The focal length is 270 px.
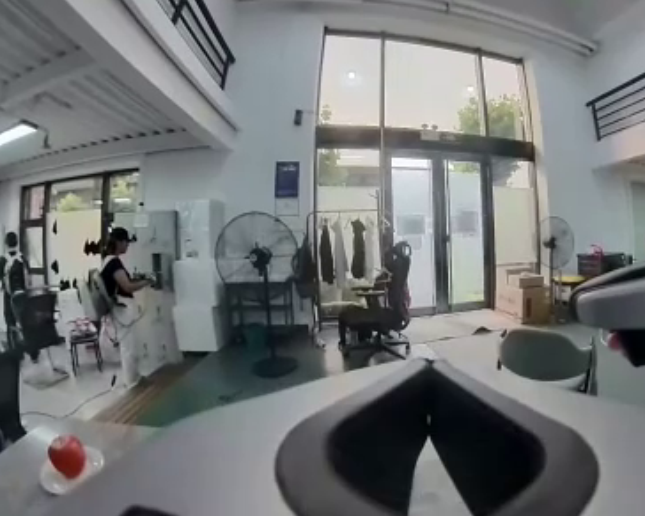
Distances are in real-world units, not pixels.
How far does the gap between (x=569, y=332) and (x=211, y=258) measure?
4148mm

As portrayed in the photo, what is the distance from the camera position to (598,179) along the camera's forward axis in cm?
277.4

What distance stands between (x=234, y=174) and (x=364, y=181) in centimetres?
164.3

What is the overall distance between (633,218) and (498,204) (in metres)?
3.002

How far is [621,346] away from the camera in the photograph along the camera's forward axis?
122 mm

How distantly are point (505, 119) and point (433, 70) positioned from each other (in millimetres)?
1449

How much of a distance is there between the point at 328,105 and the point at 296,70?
654 mm

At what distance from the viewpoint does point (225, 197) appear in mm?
3403

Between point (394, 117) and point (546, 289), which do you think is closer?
point (546, 289)

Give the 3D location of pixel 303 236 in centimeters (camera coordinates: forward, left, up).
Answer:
(335.1, 22.8, 25.4)

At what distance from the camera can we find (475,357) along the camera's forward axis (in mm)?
2160

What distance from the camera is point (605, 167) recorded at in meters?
2.684

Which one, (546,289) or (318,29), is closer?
(546,289)

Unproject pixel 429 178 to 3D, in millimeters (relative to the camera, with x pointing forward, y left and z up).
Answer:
(3458, -1460, 1138)

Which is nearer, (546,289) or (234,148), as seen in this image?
(546,289)

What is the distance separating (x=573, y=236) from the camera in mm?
2655

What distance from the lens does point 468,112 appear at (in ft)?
10.776

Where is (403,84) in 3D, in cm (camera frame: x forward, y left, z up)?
(335.7, -102.1, 256.7)

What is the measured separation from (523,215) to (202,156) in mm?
4644

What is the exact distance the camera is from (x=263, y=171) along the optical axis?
3355mm

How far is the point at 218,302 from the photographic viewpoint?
312.6 cm
